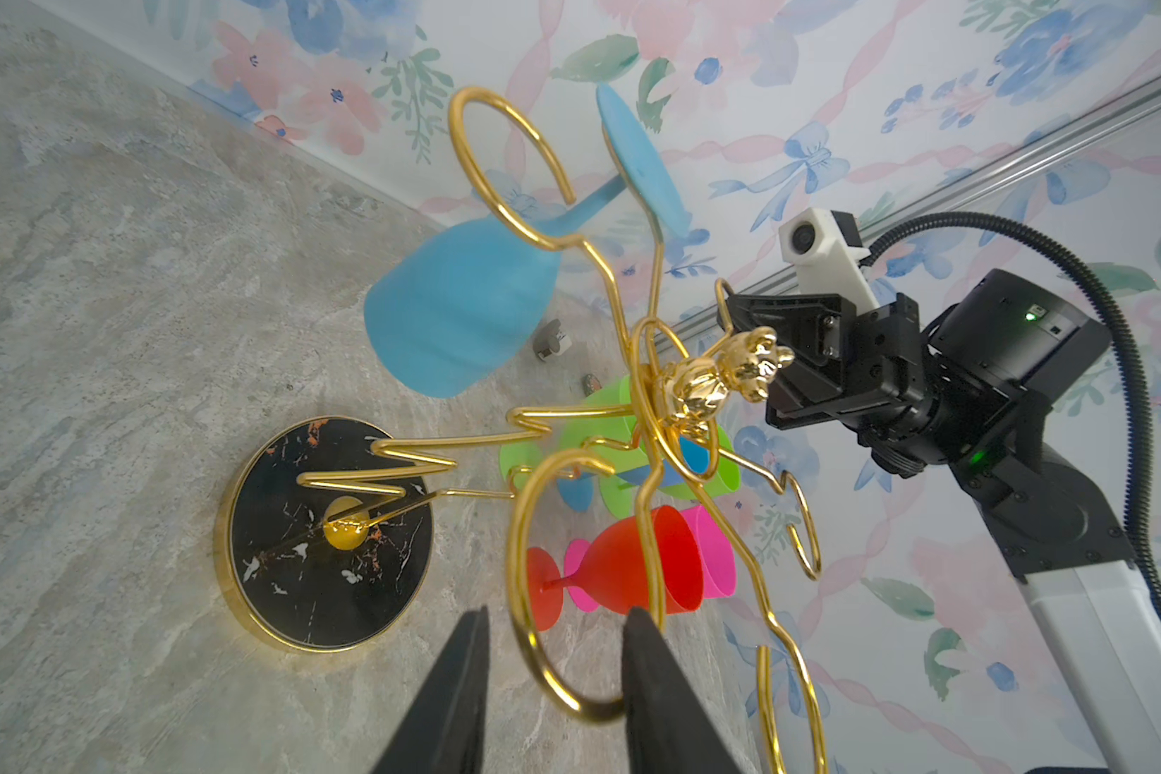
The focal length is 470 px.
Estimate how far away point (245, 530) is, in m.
0.300
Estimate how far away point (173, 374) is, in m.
0.318
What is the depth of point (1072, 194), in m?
0.675
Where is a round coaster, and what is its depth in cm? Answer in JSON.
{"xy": [319, 595], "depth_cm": 31.9}
